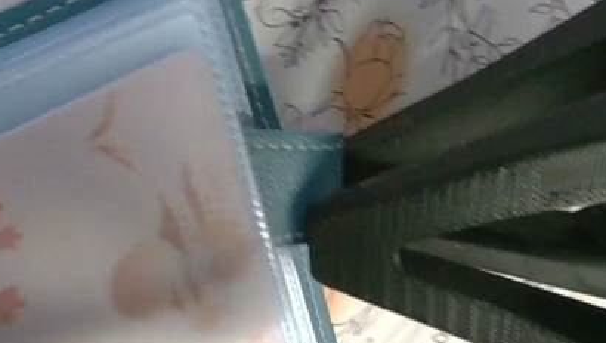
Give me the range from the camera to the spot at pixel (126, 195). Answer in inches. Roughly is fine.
Roughly 3 in from the viewpoint.
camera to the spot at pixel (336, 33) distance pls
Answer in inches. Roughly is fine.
I'd say 5 in.
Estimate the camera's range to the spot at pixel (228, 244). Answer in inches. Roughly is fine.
The camera is 4 in from the spot at pixel (228, 244).
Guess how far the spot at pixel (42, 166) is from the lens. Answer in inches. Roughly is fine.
Depth: 3 in.
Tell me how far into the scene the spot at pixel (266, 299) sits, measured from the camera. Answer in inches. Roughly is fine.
4 in, roughly.
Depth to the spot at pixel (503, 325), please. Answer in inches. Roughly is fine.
Roughly 4 in.
